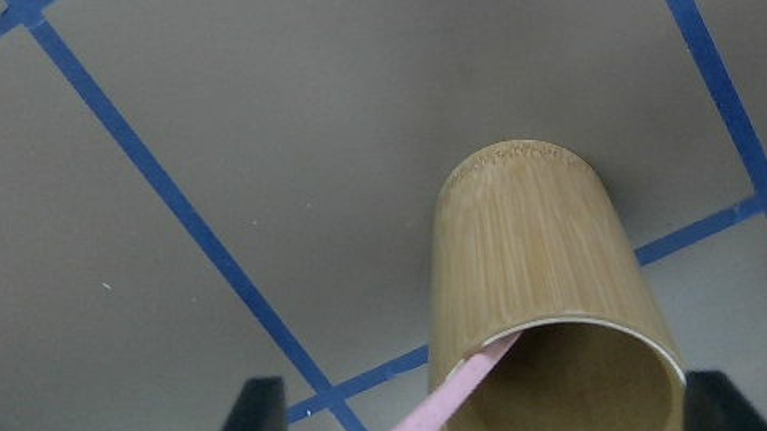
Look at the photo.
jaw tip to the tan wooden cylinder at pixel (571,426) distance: 12 centimeters.
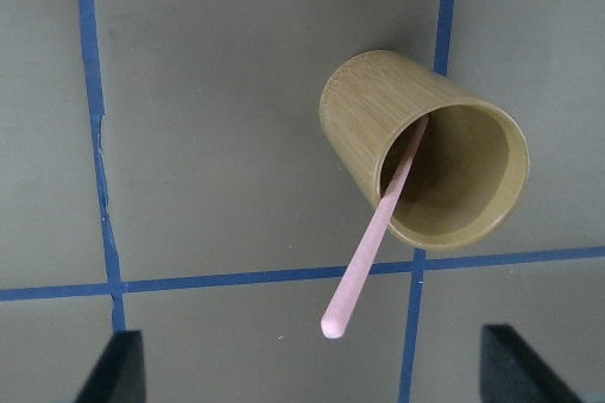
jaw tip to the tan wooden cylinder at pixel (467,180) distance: 19 centimeters.
